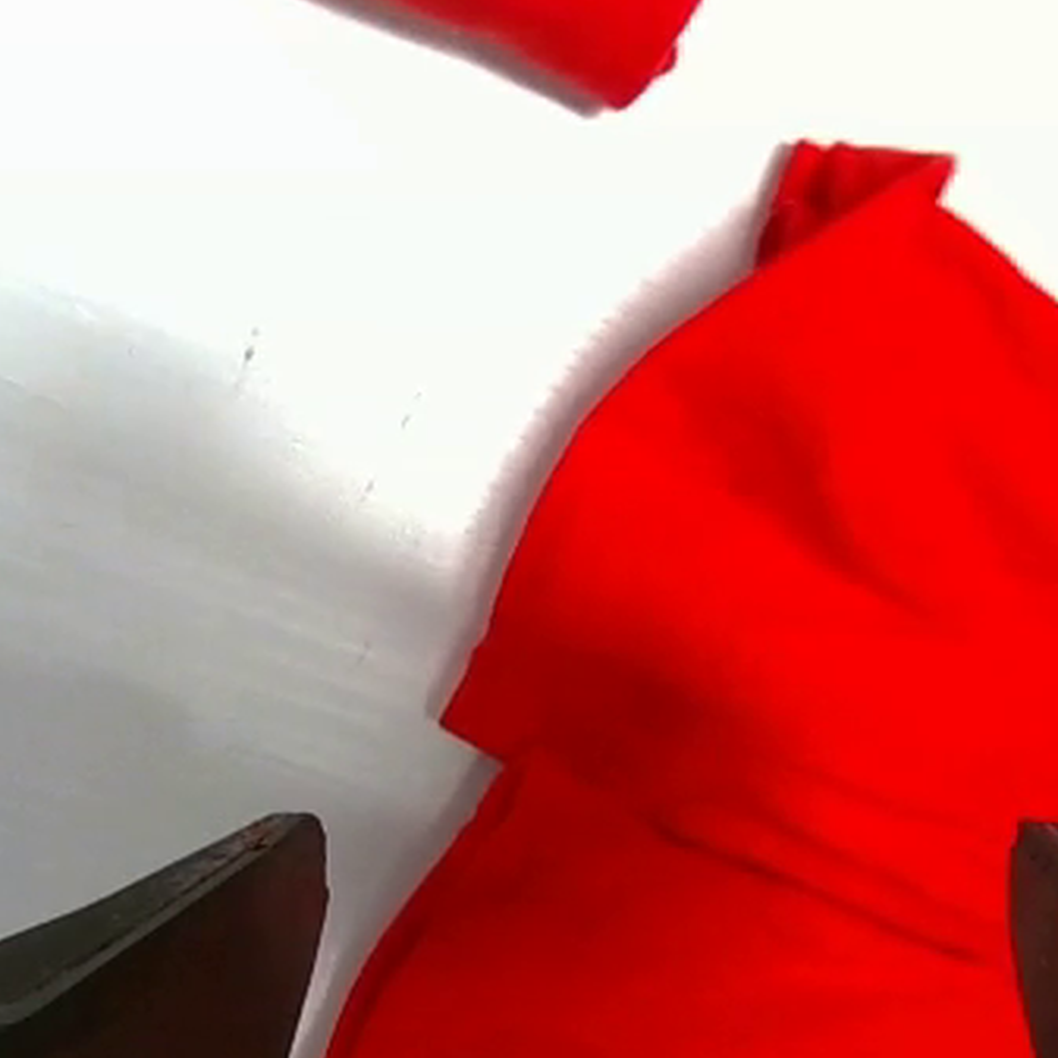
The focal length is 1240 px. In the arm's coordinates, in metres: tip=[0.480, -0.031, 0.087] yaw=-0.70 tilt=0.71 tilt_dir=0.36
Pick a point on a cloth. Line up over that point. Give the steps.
Cloth: at (893, 572)
Going straight down, the gripper lands at: (520, 703)
Error right in the picture ≈ 0.069 m
Error up in the picture ≈ 0.019 m
Picture right, in the arm's axes = (cos(yaw), sin(yaw)) = (cos(-0.70), sin(-0.70)) = (0.765, -0.644)
Picture up, in the arm's axes = (-sin(yaw), cos(yaw)) = (0.644, 0.765)
Move = error right × picture right + error up × picture up = 0.069 × (0.765, -0.644) + 0.019 × (0.644, 0.765) = (0.065, -0.030) m
New position = tip + move = (0.480, -0.031) + (0.065, -0.030) = (0.545, -0.061) m
Length of the move = √(0.065² + (-0.030)²) = 0.072 m
Already lined up (within 0.02 m)? 0.072 ≥ 0.02, so no
